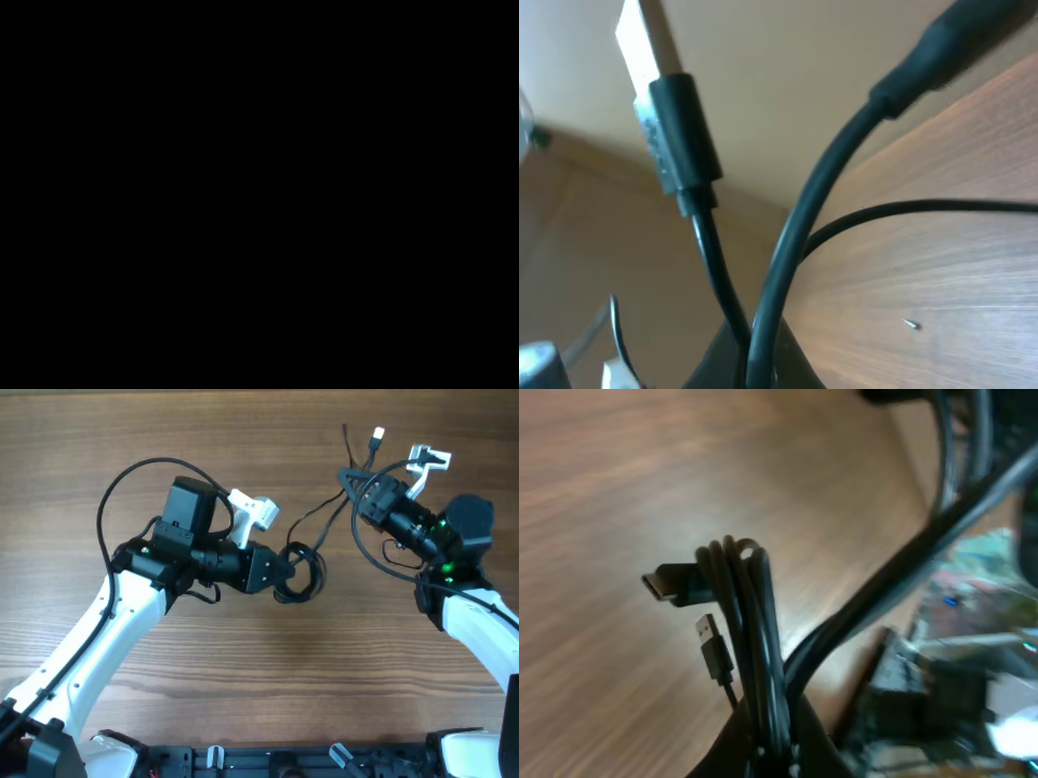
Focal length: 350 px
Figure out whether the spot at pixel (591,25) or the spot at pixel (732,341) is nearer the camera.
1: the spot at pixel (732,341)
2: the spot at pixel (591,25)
1

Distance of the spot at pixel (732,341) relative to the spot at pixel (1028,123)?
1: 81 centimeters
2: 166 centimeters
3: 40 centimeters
3

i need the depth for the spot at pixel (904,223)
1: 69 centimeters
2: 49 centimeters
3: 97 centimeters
2

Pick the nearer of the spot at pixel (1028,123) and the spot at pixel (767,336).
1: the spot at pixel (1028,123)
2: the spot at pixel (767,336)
2

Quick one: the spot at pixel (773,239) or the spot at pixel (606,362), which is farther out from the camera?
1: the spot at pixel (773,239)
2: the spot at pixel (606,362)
1

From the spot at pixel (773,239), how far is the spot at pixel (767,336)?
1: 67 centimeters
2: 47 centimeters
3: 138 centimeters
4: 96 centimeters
4

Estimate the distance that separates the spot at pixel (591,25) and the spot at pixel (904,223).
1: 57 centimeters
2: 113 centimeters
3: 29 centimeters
1

